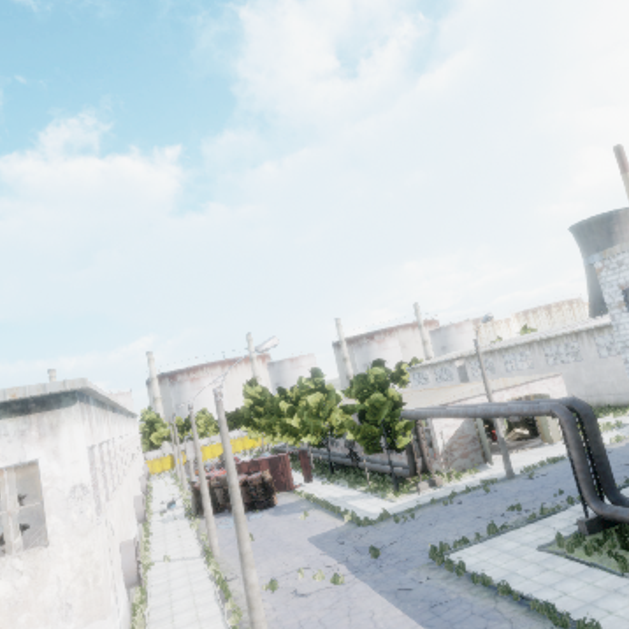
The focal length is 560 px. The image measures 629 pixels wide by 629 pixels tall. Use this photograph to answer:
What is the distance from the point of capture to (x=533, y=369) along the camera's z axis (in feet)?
210

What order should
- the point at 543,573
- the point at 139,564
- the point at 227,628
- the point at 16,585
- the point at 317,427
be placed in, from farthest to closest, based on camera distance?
the point at 317,427
the point at 139,564
the point at 227,628
the point at 543,573
the point at 16,585

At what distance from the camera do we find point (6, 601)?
17755 mm

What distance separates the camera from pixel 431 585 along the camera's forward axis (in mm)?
21924

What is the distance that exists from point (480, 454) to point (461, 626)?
25.6 metres

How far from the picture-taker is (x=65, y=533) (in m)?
18.4

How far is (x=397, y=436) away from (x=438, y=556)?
51.0ft

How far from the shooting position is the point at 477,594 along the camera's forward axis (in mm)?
20080

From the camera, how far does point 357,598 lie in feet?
74.3

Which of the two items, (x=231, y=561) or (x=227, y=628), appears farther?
(x=231, y=561)

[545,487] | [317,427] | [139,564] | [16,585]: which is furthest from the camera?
[317,427]

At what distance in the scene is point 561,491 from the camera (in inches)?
1156

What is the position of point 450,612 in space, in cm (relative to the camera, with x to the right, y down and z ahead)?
(469, 998, 1929)

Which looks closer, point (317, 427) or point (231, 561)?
point (231, 561)

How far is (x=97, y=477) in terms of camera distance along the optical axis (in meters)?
23.3

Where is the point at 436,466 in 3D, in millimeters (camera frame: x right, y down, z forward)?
(9397, 11349, 42447)

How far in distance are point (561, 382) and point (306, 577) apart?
28.7 m

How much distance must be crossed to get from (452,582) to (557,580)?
399cm

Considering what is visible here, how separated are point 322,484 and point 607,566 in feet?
107

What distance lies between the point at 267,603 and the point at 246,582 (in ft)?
21.8

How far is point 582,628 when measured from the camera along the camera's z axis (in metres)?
15.7

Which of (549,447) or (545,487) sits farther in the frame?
(549,447)

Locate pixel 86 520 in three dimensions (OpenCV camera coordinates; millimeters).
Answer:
(-6976, 6388, 18625)
